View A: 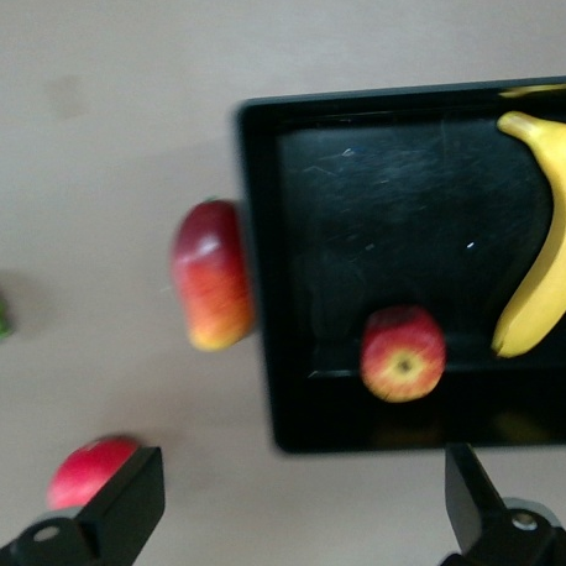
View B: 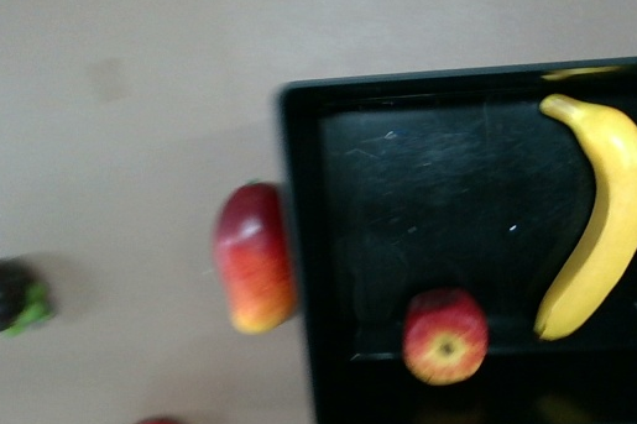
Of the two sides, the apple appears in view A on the right.
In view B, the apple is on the right.
